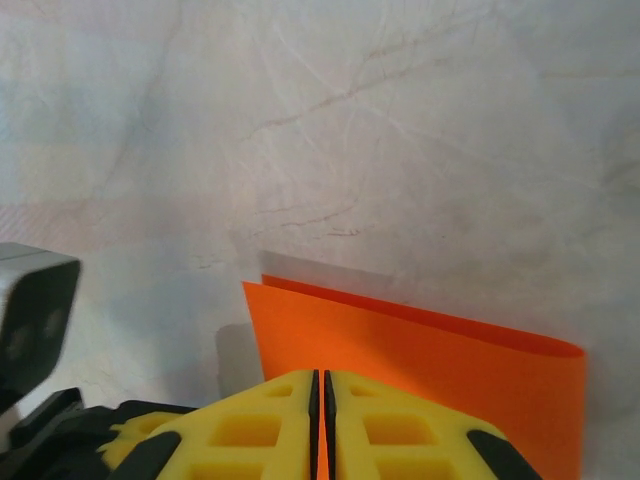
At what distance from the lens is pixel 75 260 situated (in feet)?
0.437

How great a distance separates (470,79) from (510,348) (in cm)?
5.8

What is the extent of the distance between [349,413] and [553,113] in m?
0.067

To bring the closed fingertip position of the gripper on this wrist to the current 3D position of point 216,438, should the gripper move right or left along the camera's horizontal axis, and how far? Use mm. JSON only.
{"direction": "left", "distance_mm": 18}

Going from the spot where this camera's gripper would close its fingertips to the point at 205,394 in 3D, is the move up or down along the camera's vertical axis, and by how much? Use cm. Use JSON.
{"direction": "down", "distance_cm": 3.4}

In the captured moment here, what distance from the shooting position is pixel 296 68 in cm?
11.3

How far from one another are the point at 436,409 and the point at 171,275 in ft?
0.460

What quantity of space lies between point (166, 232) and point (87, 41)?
110 mm

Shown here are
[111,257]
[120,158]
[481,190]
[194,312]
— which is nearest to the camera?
[481,190]

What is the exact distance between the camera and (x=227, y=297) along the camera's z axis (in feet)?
0.500

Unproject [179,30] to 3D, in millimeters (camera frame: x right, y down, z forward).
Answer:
(-51, -79, 146)

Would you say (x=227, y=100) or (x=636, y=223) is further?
(x=227, y=100)

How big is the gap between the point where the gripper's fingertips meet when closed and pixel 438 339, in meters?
0.031

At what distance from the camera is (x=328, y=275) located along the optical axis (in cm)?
11.7

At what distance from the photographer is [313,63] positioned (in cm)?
10.8

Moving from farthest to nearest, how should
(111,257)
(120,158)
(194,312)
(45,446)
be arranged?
(111,257)
(120,158)
(194,312)
(45,446)

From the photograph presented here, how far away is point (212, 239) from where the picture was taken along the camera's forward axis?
153 millimetres

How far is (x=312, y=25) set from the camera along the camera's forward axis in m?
0.107

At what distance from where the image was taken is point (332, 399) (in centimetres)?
7.4

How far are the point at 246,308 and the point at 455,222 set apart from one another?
8.5cm

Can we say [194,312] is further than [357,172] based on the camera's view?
Yes

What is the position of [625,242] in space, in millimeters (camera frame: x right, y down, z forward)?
(56, 0, 70)

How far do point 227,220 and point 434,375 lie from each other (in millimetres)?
88

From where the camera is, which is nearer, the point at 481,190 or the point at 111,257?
the point at 481,190

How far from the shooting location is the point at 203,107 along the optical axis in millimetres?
143

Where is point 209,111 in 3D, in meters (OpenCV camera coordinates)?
(-0.038, -0.047, 0.141)

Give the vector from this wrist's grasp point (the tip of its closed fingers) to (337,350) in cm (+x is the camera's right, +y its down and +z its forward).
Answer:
(0.5, -0.2, 2.5)
